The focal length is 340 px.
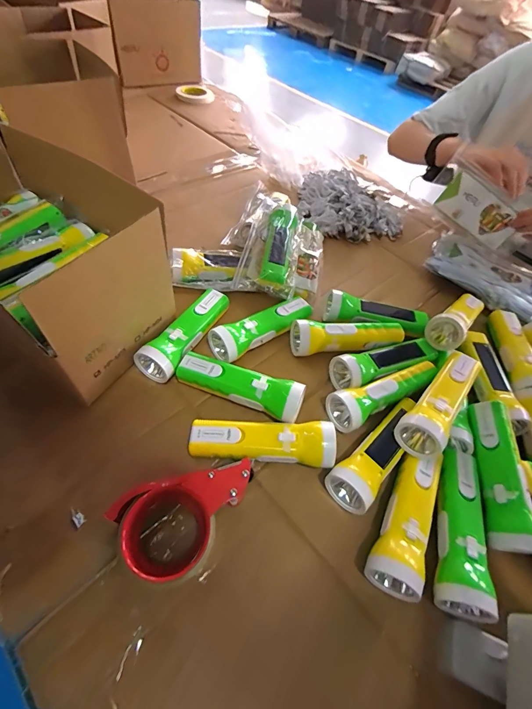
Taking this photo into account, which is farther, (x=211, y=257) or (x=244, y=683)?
(x=211, y=257)

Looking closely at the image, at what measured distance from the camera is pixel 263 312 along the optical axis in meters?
0.52

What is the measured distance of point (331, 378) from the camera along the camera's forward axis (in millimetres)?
496

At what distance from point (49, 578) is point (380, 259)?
70.4 cm

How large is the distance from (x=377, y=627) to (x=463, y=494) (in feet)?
0.55

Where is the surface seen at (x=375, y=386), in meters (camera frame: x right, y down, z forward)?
(0.145, 0.042, 0.455)

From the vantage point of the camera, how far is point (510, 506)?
375mm

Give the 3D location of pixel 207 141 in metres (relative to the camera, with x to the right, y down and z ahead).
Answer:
(-0.159, -0.582, 0.937)

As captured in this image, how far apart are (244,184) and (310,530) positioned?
710mm

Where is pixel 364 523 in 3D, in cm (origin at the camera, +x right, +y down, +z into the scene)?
(11.2, 19.3, 39.0)

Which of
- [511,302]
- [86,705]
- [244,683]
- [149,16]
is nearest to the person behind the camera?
[86,705]

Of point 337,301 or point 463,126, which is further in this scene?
point 463,126

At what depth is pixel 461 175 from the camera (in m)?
0.65

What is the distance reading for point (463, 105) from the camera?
778 mm

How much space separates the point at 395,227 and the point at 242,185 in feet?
1.14

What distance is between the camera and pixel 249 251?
0.59m

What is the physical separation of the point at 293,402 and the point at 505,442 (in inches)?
10.05

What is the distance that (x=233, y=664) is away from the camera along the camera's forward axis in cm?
32.7

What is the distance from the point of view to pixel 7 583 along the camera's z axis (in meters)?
0.32

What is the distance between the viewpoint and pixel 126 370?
46.5 centimetres

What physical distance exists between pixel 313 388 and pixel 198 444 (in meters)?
0.19

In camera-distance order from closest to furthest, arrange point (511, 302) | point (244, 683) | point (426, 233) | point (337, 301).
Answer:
point (244, 683) → point (337, 301) → point (511, 302) → point (426, 233)

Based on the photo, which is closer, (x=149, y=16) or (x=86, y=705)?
(x=86, y=705)
